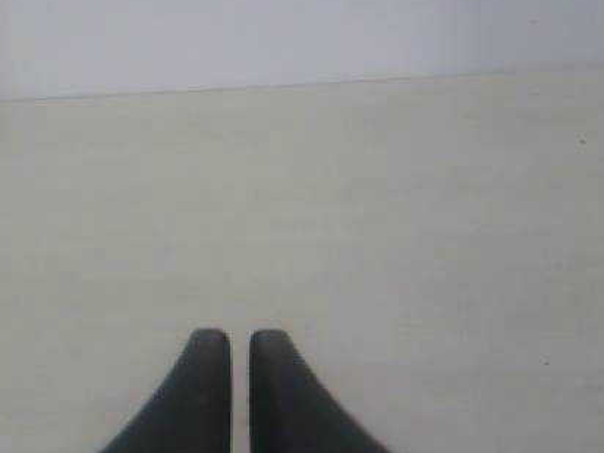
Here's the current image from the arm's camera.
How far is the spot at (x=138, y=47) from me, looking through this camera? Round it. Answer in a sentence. Measured from the camera, the spot at (x=138, y=47) is 59 cm away.
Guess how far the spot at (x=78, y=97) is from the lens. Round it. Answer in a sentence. Relative to the camera, the spot at (x=78, y=97) sits at a depth of 62 cm.
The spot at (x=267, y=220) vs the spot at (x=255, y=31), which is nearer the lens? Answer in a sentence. Out of the spot at (x=267, y=220) and the spot at (x=255, y=31), closest to the camera is the spot at (x=267, y=220).
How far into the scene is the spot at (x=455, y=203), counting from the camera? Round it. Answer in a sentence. From the lens, the spot at (x=455, y=203) is about 47 cm away.
